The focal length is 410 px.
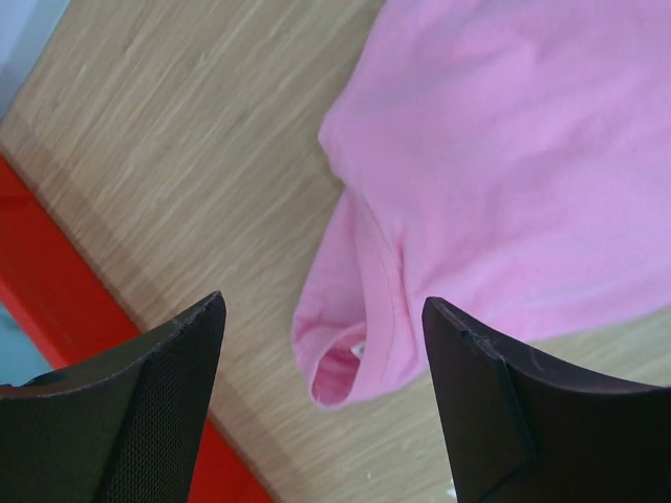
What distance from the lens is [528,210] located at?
204 millimetres

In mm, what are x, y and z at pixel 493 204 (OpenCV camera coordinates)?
(80, -25, 210)

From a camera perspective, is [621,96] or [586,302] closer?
[621,96]

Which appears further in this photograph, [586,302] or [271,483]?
[271,483]

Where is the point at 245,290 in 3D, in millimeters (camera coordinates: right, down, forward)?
(-65, 27, 298)

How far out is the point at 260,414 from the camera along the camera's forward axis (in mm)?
321

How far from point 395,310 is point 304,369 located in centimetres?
7.5

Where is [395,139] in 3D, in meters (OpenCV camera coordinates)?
(0.031, -0.060, 0.216)

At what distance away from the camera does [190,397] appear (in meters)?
0.11

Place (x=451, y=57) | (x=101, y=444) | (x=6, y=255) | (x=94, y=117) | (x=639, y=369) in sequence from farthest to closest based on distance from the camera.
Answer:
(x=94, y=117) > (x=6, y=255) > (x=639, y=369) > (x=451, y=57) > (x=101, y=444)

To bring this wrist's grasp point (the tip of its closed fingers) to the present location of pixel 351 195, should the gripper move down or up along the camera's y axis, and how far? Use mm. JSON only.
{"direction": "up", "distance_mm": 54}

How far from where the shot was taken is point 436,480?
28.6cm

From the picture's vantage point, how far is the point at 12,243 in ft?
0.95

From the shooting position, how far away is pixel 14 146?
336 millimetres

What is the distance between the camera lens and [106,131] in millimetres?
304

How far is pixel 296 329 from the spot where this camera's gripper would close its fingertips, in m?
0.14

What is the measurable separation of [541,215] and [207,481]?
0.28 meters

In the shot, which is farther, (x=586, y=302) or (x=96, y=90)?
(x=96, y=90)

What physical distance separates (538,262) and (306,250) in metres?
0.14

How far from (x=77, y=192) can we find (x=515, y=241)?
0.32 meters

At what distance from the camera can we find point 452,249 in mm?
214

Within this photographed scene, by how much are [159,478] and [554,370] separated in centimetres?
8.7

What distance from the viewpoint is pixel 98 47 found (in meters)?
0.29

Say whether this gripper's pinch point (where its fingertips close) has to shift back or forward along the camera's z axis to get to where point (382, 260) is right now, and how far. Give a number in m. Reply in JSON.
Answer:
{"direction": "forward", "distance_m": 0.084}

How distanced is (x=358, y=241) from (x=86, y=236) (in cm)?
23.5

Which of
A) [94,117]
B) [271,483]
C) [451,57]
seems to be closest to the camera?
[451,57]

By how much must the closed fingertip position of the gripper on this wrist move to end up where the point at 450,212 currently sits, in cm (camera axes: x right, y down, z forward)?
(6.3, -4.0, 6.5)
